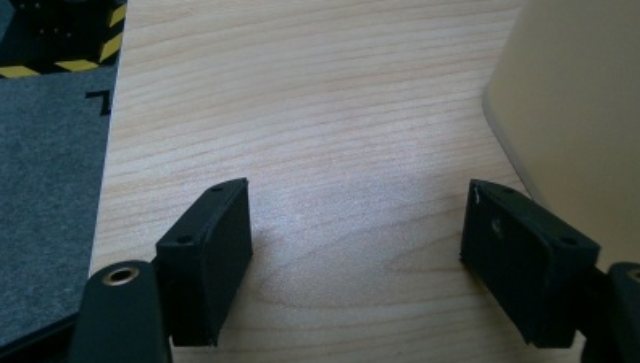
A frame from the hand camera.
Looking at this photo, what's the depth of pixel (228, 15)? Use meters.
Roughly 0.164 m.
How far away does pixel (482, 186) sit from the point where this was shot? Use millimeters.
Somewhere near 83 mm.
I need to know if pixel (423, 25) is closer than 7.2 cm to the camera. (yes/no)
No.
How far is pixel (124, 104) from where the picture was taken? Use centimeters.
Roughly 13.6 cm from the viewpoint.
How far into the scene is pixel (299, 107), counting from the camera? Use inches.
5.3 in, roughly.
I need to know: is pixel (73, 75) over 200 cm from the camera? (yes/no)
No.
